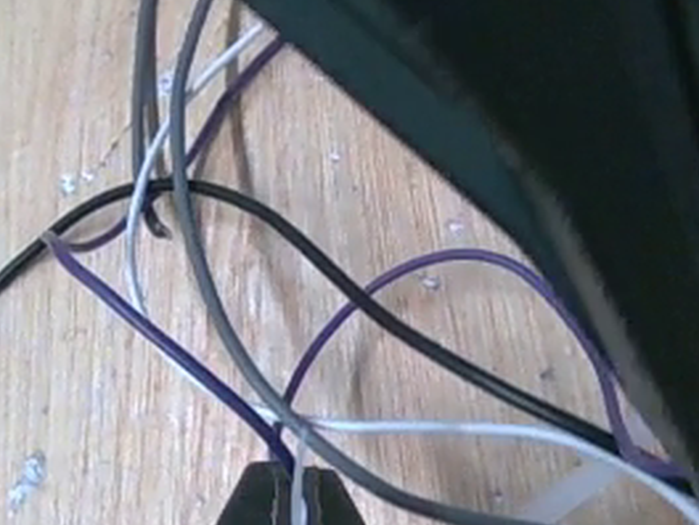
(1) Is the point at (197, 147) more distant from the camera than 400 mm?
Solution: no
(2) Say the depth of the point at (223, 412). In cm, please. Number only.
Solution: 19.6
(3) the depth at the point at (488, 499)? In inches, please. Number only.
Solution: 6.8
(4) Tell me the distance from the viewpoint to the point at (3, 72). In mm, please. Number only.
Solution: 240
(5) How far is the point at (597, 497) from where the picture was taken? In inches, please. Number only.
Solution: 6.6
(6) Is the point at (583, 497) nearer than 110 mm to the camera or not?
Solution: no
